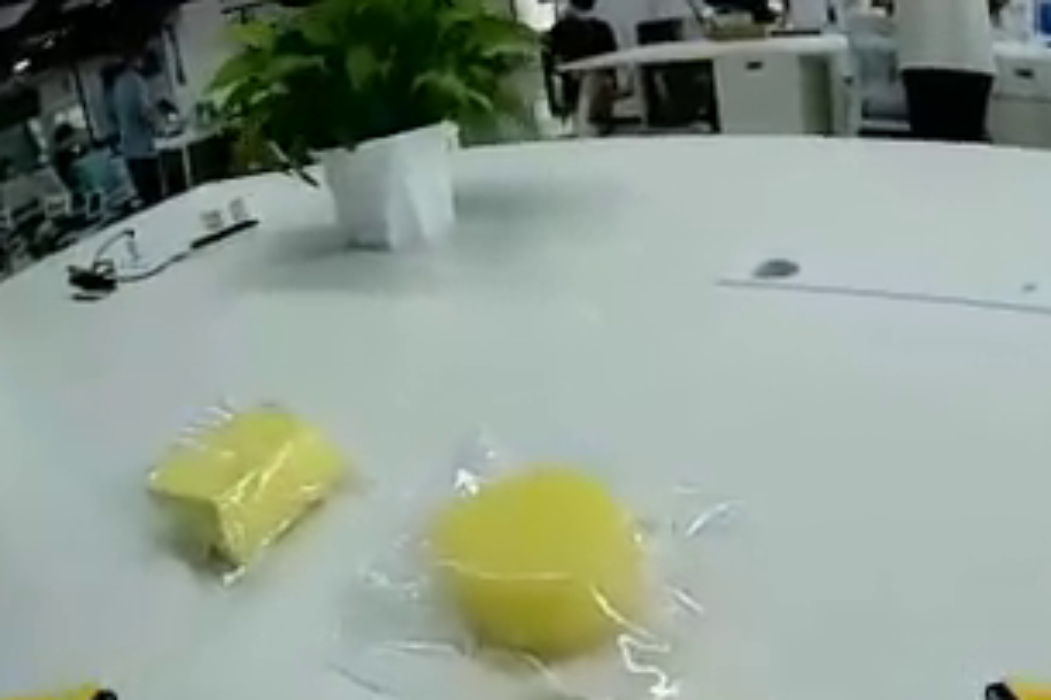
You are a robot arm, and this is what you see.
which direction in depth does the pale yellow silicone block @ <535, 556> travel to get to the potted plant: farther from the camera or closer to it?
Farther
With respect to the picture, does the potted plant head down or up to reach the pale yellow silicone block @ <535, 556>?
Down
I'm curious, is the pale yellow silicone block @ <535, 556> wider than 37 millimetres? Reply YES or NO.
YES
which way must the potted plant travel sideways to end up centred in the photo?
Right
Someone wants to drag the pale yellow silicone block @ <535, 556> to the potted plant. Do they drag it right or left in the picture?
Left
